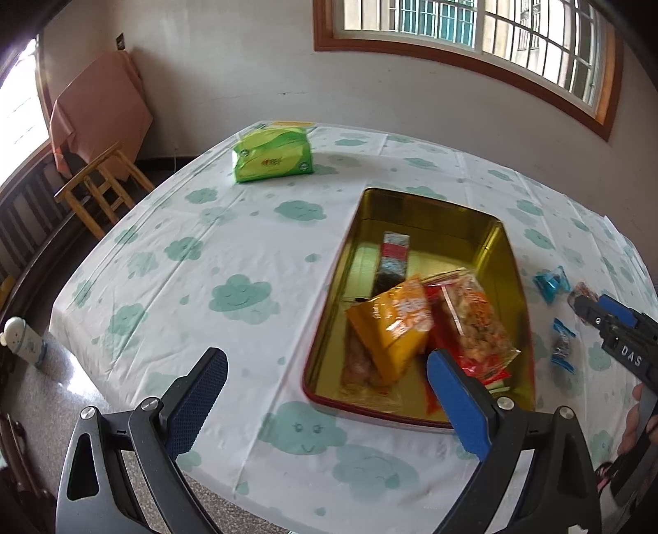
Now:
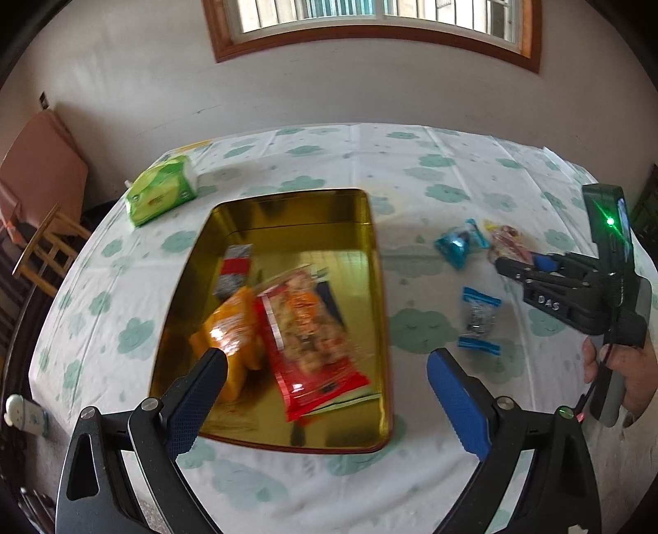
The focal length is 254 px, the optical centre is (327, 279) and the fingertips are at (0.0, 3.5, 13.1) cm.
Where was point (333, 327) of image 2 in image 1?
[500, 324]
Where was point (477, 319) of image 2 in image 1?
[564, 345]
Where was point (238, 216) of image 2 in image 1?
[377, 205]
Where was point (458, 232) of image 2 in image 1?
[553, 274]
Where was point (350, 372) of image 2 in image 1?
[505, 363]
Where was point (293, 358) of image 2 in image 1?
[468, 345]
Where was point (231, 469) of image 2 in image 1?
[362, 455]
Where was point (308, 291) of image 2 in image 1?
[480, 291]
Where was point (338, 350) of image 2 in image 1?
[501, 344]
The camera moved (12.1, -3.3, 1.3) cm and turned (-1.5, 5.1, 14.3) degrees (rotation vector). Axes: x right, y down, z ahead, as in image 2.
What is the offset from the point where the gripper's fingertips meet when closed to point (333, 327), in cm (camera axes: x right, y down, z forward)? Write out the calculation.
Match in image 1: (500, 324)
Lens distortion: too large to triangulate
Depth by eye ≈ 16.4 cm
Right of the camera = (x - centre x) * depth / focal length = (333 - 327) * 16.4 / 254 = 0.4 cm
Down from the camera = (y - centre y) * depth / focal length = (327 - 279) * 16.4 / 254 = 3.1 cm
From the fingertips = (right, down, depth) - fingertips = (0.4, 3.1, 16.4) - (0.0, 3.5, 13.1) = (0.4, -0.4, 3.3) cm
Is that point where the fingertips would close? no
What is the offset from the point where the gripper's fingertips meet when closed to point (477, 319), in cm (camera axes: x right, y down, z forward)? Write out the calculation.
Match in image 1: (564, 345)
Lens distortion: too large to triangulate
Depth by eye ≈ 18.8 cm
Right of the camera ≈ 12.9 cm
Down from the camera ≈ 3.5 cm
From the fingertips = (right, down, depth) - fingertips = (12.9, 3.5, 18.8) - (0.0, 3.5, 13.1) = (12.9, 0.0, 5.7) cm
Is that point where the fingertips would close? no
